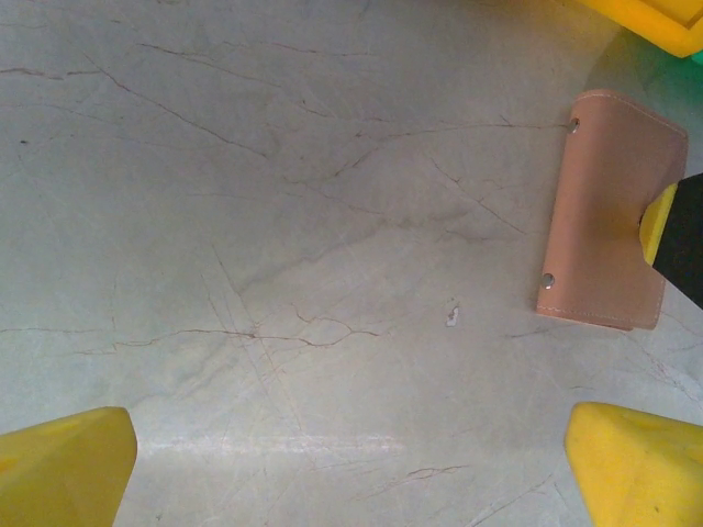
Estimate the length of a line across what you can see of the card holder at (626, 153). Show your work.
Actual size ~ 10.5 cm
Edges: (595, 323), (634, 103)
Size in the image = sqrt((634 - 595)**2 + (323 - 103)**2) = 223 px
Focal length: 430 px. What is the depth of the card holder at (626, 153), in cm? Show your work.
Distance from the camera = focal length * actual size / size in the image = 430 * 10.5 / 223 = 20.2 cm
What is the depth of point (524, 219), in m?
0.20
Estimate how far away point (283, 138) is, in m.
0.16
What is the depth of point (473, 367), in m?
0.20
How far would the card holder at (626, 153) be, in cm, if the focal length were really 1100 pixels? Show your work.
Distance from the camera = focal length * actual size / size in the image = 1100 * 10.5 / 223 = 51.8 cm
